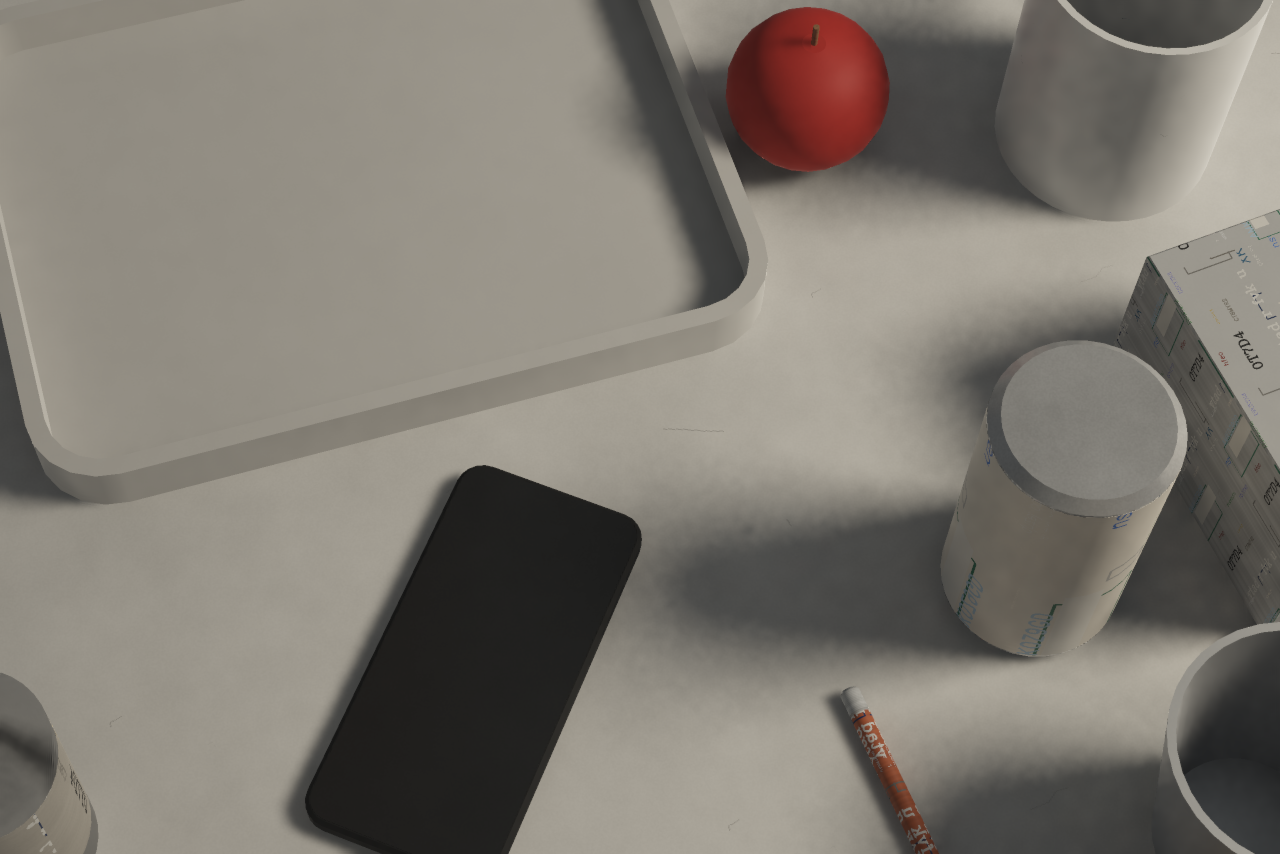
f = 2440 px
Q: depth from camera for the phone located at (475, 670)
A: roughly 87.2 cm
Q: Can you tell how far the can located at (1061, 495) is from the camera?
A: roughly 78.4 cm
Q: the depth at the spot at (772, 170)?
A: roughly 98.9 cm
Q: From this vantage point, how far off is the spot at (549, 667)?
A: roughly 87.3 cm
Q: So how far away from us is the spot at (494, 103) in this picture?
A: roughly 99.8 cm
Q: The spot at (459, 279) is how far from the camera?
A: roughly 95.7 cm
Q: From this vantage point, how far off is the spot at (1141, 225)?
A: roughly 98.1 cm
